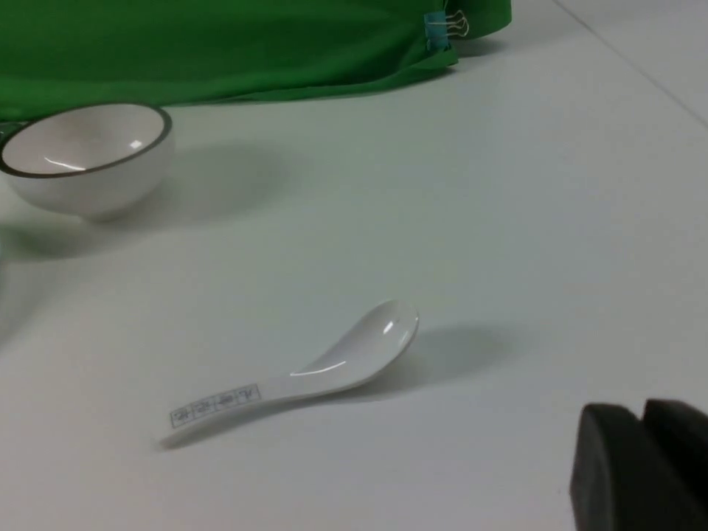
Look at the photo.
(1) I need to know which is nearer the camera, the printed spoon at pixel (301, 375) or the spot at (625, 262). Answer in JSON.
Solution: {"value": "printed spoon at pixel (301, 375)"}
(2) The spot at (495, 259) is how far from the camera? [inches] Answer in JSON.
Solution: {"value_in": 15.6}
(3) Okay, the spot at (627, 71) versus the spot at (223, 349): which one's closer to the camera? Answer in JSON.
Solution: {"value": "spot at (223, 349)"}
